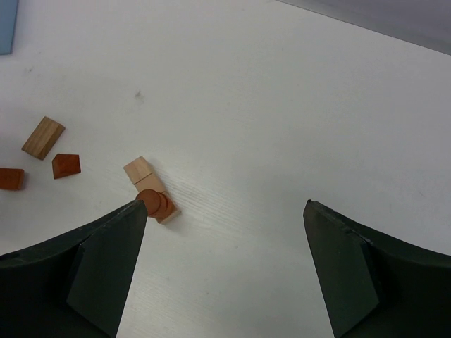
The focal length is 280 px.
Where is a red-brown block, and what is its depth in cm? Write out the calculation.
Position in the image: (65, 163)
Edge pixels: (64, 154), (67, 175)
Apparent size = sqrt((67 - 64)**2 + (175 - 154)**2) = 21 px
Real size ~ 3.1 cm
Depth = focal length * real size / apparent size = 280 * 3.1 / 21 = 41.3 cm
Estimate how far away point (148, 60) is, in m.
0.449
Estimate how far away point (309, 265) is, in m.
0.360
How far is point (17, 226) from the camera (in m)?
0.383
